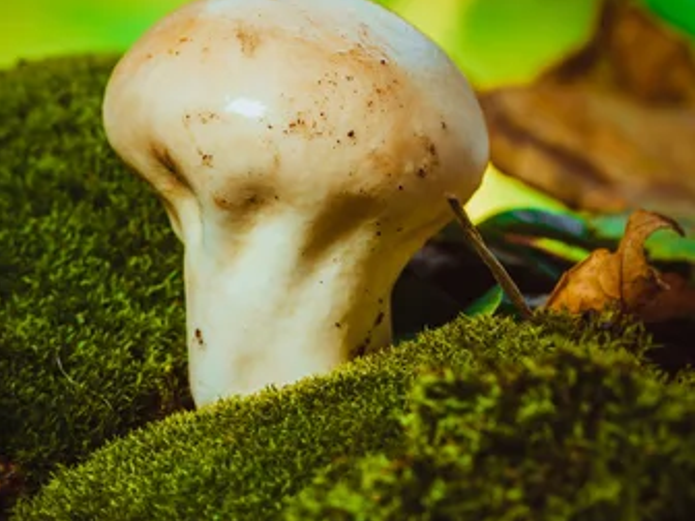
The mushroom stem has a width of 25 mm.
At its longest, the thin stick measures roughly 18 mm.
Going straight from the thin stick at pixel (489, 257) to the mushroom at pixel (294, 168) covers 26 mm.
